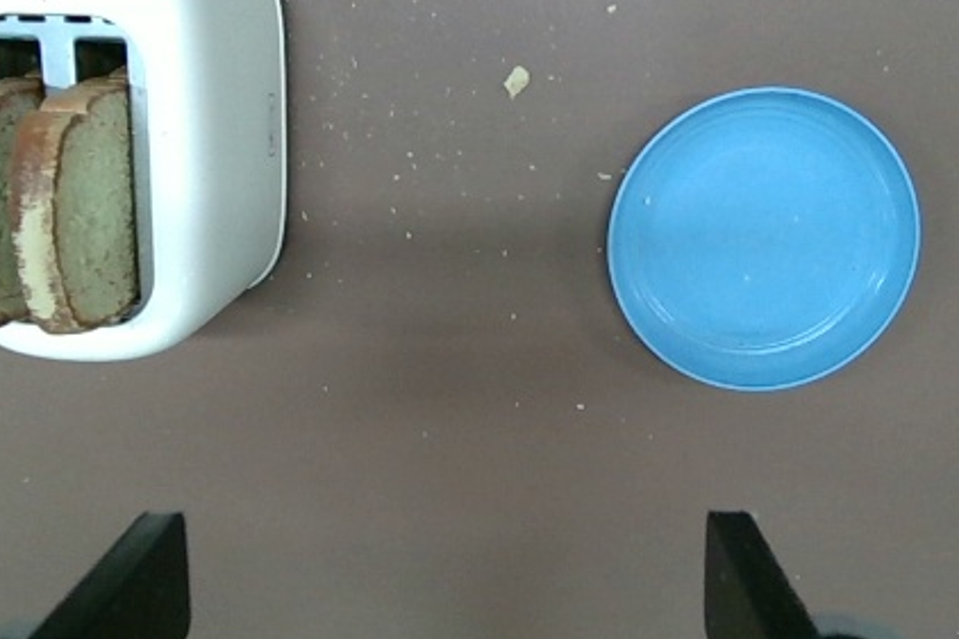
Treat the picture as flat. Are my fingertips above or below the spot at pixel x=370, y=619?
above
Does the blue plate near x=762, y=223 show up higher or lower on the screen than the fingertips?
higher
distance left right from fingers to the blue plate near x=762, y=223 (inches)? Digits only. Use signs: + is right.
+7.0
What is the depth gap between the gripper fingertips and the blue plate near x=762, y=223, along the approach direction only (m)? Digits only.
0.412
